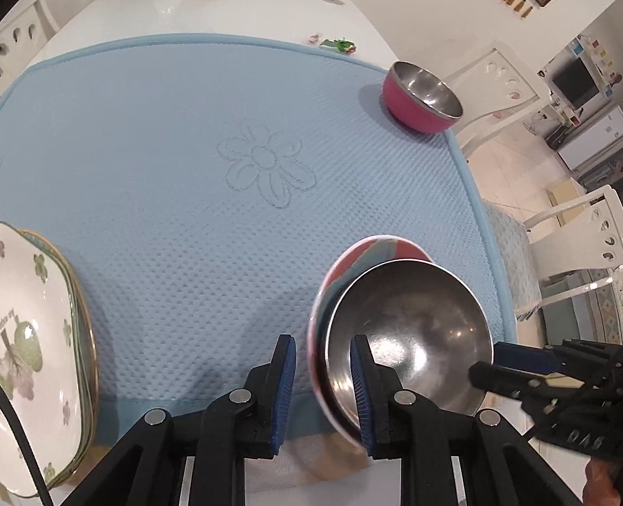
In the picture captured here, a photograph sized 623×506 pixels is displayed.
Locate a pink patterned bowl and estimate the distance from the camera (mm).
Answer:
(361,258), 158 mm

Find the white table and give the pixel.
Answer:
(208, 5)

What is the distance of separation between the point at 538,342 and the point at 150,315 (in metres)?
1.902

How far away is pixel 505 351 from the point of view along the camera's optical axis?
162 mm

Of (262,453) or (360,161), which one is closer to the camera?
(262,453)

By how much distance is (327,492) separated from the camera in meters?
0.160

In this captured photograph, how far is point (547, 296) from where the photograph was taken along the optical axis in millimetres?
801

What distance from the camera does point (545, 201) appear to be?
84.62 inches

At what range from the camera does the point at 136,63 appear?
250 mm

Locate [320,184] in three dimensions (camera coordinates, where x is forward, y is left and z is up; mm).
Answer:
(256, -8, 64)

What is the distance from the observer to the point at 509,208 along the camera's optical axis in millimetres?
1736

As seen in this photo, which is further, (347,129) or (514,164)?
(514,164)

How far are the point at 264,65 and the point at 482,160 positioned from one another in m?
2.167

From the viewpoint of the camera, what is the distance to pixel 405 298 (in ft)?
0.527

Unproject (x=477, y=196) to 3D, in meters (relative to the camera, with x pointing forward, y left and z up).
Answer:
(0.333, -0.223, 0.080)

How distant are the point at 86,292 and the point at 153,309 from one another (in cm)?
5.9

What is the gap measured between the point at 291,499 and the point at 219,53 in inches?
18.99

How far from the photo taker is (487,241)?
305 millimetres

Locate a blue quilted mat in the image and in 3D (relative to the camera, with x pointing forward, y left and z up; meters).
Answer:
[185,171], at (0.219, 0.108, 0.071)

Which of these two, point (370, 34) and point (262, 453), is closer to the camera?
point (262, 453)
